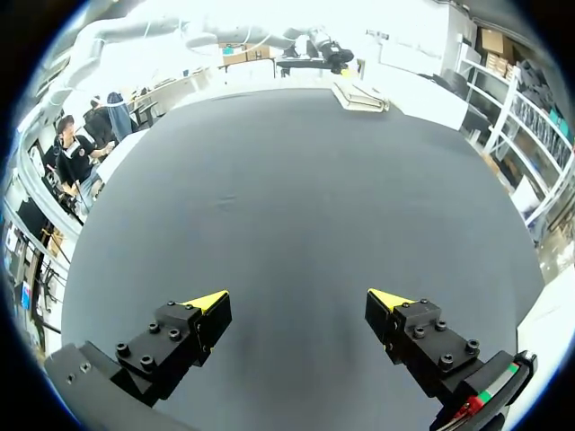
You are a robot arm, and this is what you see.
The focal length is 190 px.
Which is more close to camera, the bag at x=358, y=95 or the point at x=381, y=320?
The point at x=381, y=320.
depth from camera for the point at x=328, y=169
Use cm.
32.2 cm.
Check whether the distance from the camera to the point at x=303, y=381 exceeds 7.4 cm.
Yep.
which of the point at x=392, y=208 and the point at x=192, y=247 does the camera see from farther away
The point at x=392, y=208.
Identify whichever of the point at x=260, y=76 and the point at x=202, y=259 lies farther from the camera.
The point at x=260, y=76.
what is distance between the point at x=303, y=381 and the bag at x=358, y=95
Use cm.
69.8 cm.
